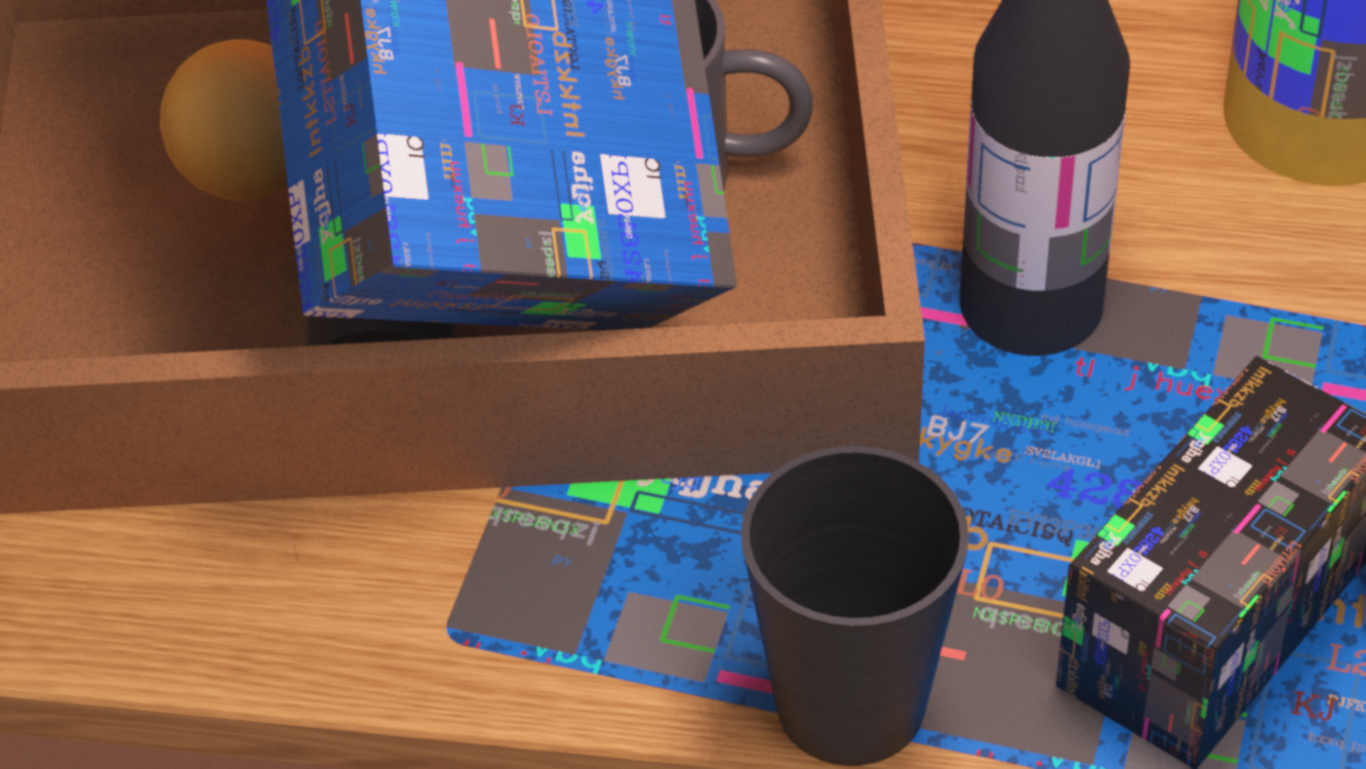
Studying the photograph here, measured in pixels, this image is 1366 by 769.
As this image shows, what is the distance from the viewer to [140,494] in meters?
1.24

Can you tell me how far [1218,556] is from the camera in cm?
112.2

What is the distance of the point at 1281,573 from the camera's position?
43.99 inches

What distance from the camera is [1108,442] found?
1.26 m

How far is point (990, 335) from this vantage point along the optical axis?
4.224 ft

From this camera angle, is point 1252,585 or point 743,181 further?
point 743,181

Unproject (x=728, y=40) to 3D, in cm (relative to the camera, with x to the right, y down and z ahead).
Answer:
(2.0, -15.5, 141.2)

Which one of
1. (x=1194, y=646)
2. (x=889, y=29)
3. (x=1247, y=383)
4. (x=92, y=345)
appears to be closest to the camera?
(x=1194, y=646)

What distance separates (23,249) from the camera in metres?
1.34

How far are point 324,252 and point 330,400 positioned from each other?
0.08 m

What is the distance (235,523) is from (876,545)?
26.4cm

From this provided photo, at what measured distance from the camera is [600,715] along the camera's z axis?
1.18m

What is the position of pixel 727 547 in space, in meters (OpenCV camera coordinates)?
(0.017, 0.064, 1.227)

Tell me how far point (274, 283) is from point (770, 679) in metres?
0.30

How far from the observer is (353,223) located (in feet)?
3.70

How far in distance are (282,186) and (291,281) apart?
4.4 centimetres

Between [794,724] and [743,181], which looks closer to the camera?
[794,724]
